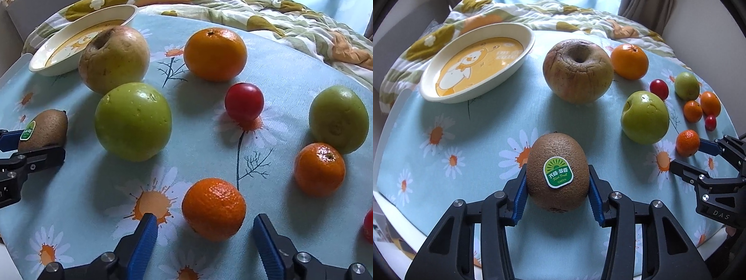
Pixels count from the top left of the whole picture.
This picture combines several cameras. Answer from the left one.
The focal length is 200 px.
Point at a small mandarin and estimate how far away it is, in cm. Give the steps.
Position in the image: (213, 208)
Endpoints: (192, 186), (237, 231)
Apparent size = sqrt((237 - 192)**2 + (231 - 186)**2) = 64 px
True size ~ 3.3 cm
Depth = focal length * true size / apparent size = 200 * 3.3 / 64 = 10.3 cm
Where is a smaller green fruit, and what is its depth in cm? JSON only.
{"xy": [338, 118], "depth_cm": 11.2}
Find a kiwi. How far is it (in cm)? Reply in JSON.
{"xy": [44, 131], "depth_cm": 12.6}
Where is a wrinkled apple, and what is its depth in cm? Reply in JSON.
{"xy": [114, 58], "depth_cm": 13.0}
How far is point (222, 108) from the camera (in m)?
0.162
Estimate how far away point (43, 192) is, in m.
0.134
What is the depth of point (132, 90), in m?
0.110
